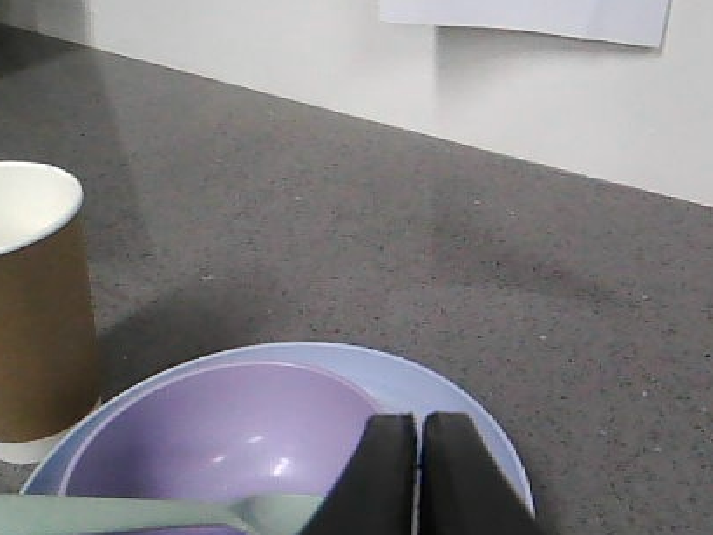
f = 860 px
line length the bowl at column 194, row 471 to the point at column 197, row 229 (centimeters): 25.9
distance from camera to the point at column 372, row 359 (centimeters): 46.4
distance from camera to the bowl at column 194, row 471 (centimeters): 42.0
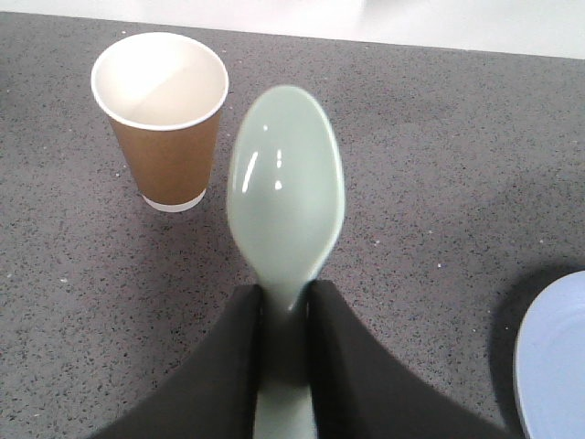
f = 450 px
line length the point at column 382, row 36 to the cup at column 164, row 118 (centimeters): 31.8
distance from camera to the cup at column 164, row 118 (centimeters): 36.6
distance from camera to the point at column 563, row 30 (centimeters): 56.1
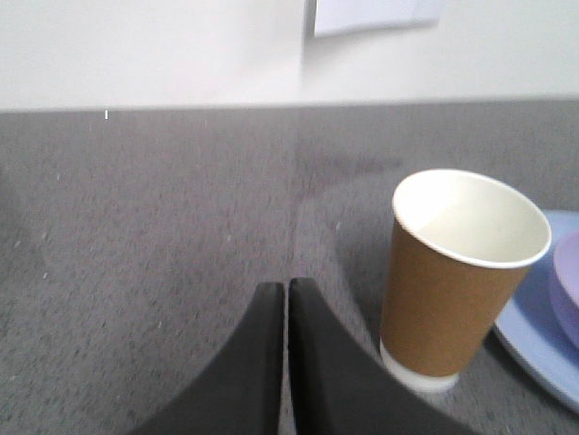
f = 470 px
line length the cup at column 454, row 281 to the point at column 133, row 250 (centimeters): 27.0
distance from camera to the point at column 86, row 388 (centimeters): 31.0
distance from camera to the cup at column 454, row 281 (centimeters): 26.0
